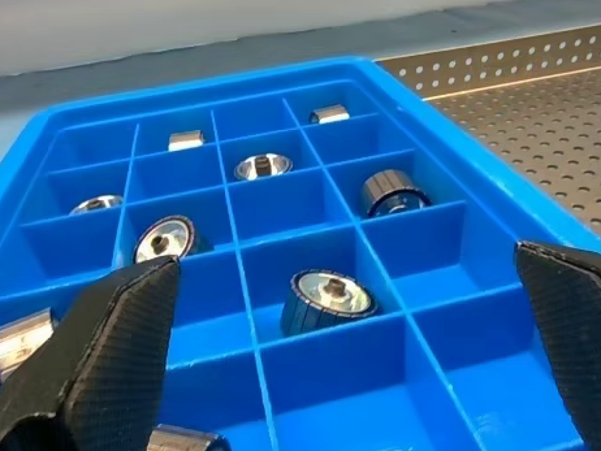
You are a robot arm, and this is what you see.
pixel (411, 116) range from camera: 272 mm.
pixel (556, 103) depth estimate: 412 mm.
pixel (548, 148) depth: 351 mm.
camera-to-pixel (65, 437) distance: 62 mm.
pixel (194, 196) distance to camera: 257 mm.
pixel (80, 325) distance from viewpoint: 74 mm.
